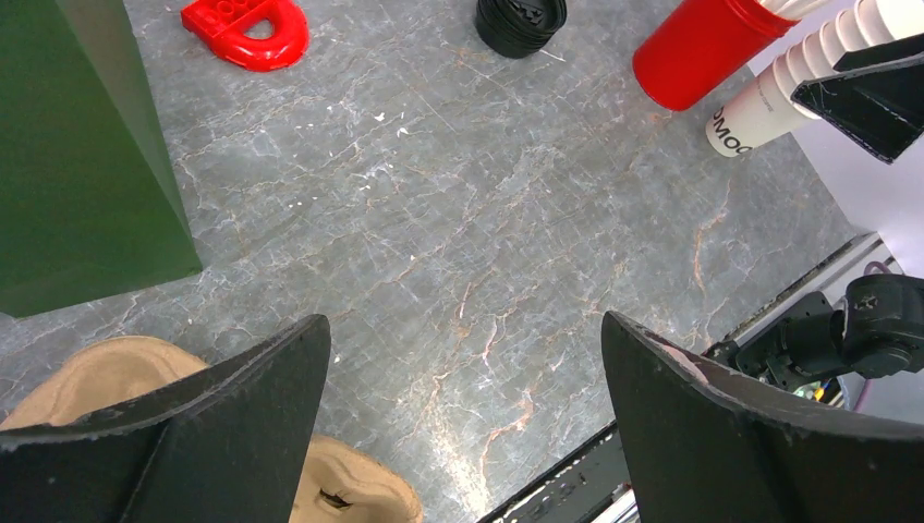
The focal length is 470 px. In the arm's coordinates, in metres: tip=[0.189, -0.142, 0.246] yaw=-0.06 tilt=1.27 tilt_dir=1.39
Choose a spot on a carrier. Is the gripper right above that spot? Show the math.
Carrier: pixel (360, 482)
Spot straight below the gripper: (356, 392)
Offset right in the picture ≈ -0.005 m
Offset up in the picture ≈ -0.057 m
Picture right, in the arm's axes = (cos(yaw), sin(yaw)) = (cos(-0.06), sin(-0.06)) = (0.998, -0.060)
Picture up, in the arm's axes = (-sin(yaw), cos(yaw)) = (0.060, 0.998)
Move = offset right × picture right + offset up × picture up = -0.005 × (0.998, -0.060) + (-0.057) × (0.060, 0.998) = (-0.008, -0.057) m
New position = tip + move = (0.189, -0.142) + (-0.008, -0.057) = (0.181, -0.199) m
Length of the move = √((-0.008)² + (-0.057)²) = 0.058 m
Lined up (within 0.02 m)? 0.058 ≥ 0.02, so no
